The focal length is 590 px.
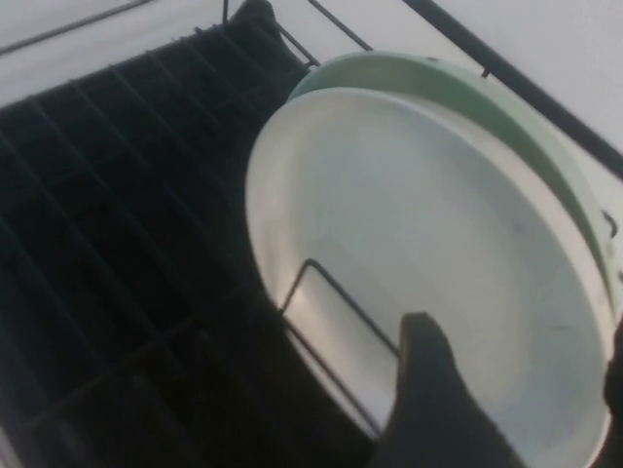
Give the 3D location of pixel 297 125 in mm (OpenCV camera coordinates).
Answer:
(-3, -50, 253)

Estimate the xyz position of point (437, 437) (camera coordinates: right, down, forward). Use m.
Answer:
(0.016, 0.024, 0.072)

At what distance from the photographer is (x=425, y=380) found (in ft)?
0.287

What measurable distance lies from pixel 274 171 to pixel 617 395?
196 mm

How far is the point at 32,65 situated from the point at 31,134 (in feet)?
0.234

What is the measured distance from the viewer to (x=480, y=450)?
0.069 metres

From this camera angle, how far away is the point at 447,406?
80 millimetres

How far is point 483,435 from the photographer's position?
73 mm

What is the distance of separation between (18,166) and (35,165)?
1.1cm

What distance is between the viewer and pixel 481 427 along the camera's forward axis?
0.075m

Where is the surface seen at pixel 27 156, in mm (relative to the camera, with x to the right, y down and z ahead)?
(-182, -56, 391)

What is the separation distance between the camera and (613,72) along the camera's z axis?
330 mm

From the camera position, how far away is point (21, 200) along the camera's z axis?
1.213 feet

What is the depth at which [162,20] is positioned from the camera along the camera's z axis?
1.622ft

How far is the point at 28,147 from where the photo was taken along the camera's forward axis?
0.395m

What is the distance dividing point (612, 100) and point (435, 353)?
0.303 meters
